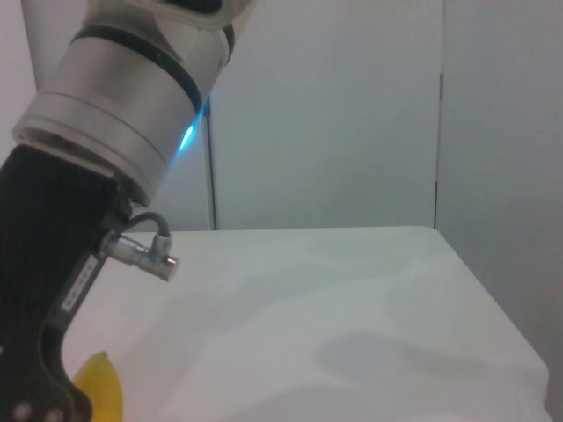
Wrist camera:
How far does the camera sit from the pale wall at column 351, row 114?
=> 32.5 in.
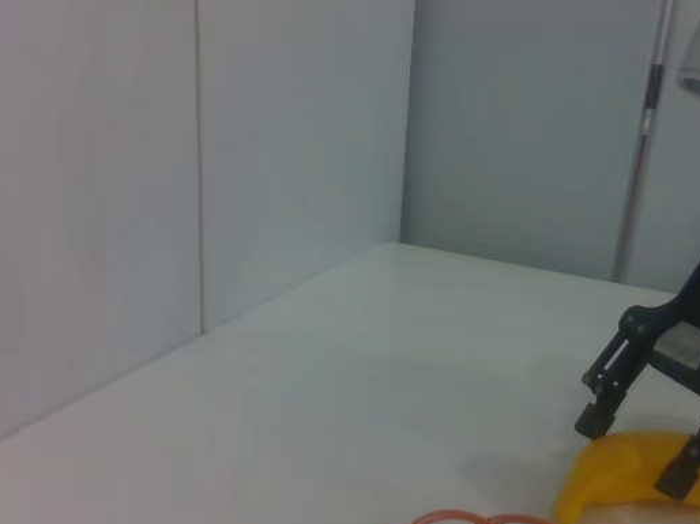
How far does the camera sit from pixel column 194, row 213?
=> 23.4 in.
